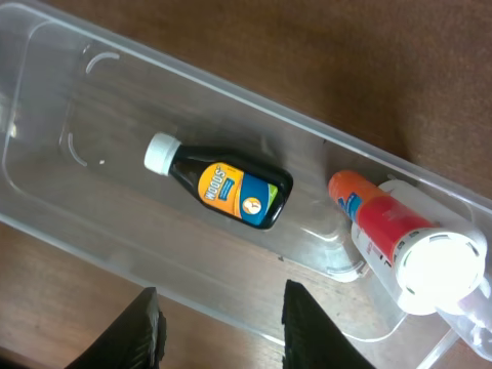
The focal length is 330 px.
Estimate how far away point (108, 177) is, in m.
0.30
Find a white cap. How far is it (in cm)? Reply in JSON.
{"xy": [163, 147], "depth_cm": 25.0}
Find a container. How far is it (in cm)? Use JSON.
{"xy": [77, 92], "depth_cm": 28.3}
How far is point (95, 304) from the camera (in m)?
0.35
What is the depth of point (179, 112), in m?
0.28
